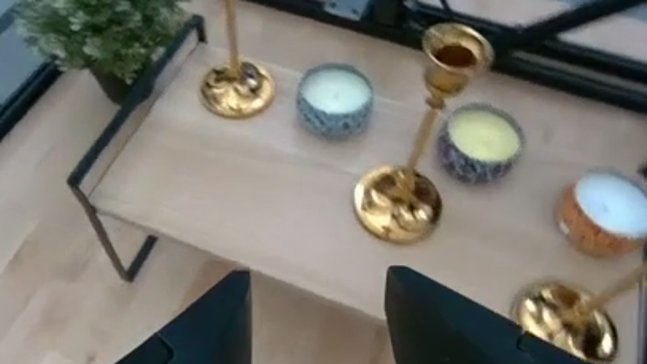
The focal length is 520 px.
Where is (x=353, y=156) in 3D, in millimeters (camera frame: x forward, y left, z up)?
(433, -23, 21)

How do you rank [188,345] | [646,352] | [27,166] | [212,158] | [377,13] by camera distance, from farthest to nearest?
[377,13]
[27,166]
[212,158]
[646,352]
[188,345]

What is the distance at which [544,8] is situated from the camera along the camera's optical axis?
2.552ft

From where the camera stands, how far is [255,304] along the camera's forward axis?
0.50 meters

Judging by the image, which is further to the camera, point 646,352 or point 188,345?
point 646,352

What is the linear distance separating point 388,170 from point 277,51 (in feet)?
1.12

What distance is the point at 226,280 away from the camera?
0.317 feet

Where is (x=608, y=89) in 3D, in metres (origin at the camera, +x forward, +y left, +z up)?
(0.680, -0.350, 0.114)

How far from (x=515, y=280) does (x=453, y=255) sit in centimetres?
4.5

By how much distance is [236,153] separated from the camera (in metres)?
0.43

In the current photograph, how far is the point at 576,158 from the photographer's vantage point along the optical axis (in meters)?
0.64

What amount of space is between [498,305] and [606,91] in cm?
43.8

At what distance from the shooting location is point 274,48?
70.0cm

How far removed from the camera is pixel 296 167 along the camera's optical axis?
423mm

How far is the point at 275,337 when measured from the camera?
48.4cm

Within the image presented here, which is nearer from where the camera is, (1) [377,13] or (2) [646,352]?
(2) [646,352]

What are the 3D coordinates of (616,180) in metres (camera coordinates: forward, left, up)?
(0.390, -0.207, 0.001)

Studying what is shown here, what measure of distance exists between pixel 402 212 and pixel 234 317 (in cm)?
32.0

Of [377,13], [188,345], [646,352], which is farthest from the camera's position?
[377,13]

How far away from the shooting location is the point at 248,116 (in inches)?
17.54

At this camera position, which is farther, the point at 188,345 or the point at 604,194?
the point at 604,194

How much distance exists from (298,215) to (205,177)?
3.21 inches

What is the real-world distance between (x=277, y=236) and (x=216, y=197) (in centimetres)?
5.8
